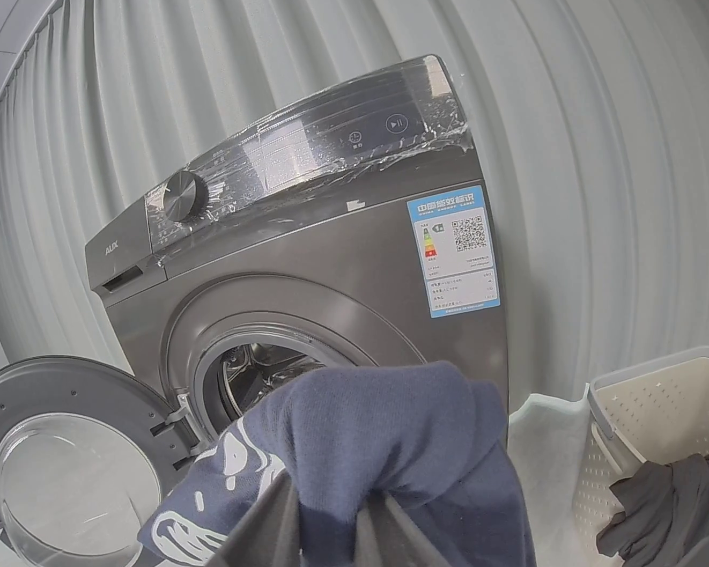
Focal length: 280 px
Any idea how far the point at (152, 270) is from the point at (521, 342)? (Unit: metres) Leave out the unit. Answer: 0.927
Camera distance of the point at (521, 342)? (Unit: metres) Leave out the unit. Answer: 0.778
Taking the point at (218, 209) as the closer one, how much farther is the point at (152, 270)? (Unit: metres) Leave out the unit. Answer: 0.048
